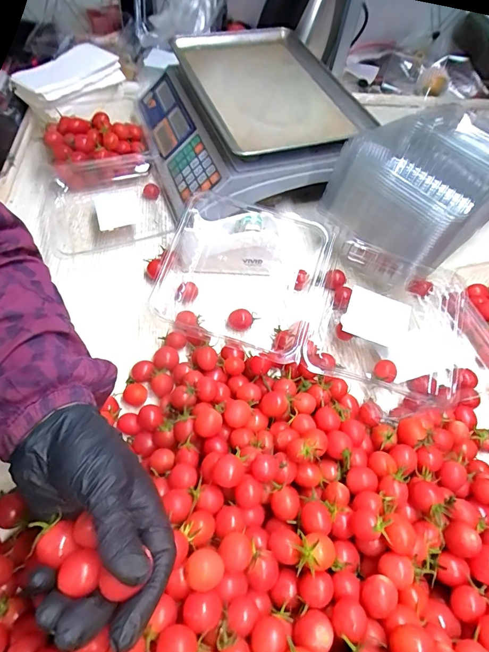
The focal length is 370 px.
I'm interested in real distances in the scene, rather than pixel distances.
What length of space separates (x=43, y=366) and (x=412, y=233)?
431mm

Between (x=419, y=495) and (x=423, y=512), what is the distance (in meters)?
0.014

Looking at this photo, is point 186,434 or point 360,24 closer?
point 186,434

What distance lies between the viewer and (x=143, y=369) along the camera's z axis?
433mm

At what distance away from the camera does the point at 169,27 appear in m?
0.859

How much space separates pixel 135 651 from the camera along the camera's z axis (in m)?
0.235

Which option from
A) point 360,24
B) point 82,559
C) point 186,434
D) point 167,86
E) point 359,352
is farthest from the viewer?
point 360,24

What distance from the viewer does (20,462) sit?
22.6cm

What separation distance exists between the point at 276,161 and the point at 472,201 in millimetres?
281

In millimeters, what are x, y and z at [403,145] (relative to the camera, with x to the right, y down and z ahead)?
(272, -308, 633)

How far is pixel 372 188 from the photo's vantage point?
0.464 m

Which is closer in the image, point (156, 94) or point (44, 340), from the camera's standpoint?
point (44, 340)

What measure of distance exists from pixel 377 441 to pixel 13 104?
2.711 feet

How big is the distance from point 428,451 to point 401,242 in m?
0.262

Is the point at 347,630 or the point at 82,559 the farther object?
the point at 347,630

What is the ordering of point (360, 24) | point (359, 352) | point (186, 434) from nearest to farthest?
point (186, 434), point (359, 352), point (360, 24)

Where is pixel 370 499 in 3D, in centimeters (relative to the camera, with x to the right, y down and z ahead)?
(10.6, 14.7, 31.4)

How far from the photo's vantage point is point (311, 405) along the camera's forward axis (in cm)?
38.9

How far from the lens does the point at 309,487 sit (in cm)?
34.6

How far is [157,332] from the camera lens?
19.19 inches

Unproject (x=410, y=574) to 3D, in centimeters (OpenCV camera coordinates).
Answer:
(12.5, 18.8, 28.0)

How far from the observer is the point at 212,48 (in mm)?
679

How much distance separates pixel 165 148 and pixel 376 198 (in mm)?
382
